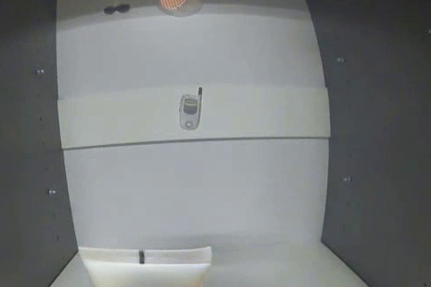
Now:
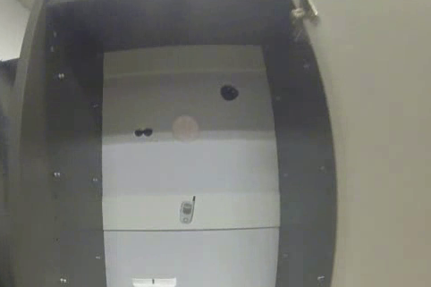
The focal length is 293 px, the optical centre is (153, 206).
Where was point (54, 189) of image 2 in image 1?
out of view
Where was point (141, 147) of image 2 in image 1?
[115, 27]
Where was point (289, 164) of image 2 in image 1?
[342, 45]
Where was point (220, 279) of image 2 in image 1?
[245, 217]
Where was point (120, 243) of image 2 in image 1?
[89, 168]
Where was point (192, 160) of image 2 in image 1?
[193, 40]
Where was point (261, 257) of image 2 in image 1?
[304, 183]
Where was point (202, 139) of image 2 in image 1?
[205, 14]
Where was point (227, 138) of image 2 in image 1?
[242, 13]
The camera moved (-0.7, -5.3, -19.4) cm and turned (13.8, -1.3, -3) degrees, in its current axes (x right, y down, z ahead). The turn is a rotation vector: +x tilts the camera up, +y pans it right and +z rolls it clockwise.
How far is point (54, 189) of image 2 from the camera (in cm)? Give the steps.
Same point in image 1: out of view, so can't triangulate
Depth ≈ 36.3 cm
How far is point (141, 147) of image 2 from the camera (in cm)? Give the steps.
Same point in image 1: (115, 27)
Lens distortion: too large to triangulate
Depth ≈ 55.6 cm
